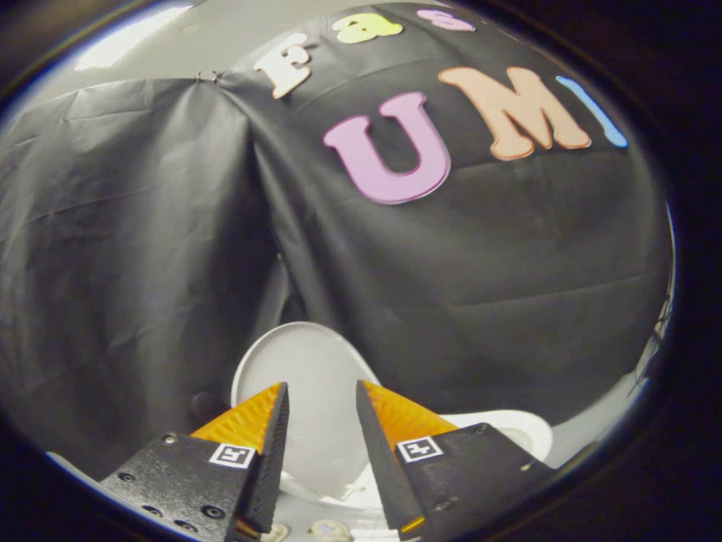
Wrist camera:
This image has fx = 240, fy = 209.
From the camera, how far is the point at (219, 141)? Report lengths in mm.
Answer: 522 mm
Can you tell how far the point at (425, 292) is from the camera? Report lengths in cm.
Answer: 54.0 cm
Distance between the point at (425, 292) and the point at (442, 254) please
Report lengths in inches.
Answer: 4.2 in
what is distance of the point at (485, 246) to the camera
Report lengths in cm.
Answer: 47.1 cm
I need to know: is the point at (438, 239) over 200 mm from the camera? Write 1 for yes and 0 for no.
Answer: 1
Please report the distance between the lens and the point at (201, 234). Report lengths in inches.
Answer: 18.8 in
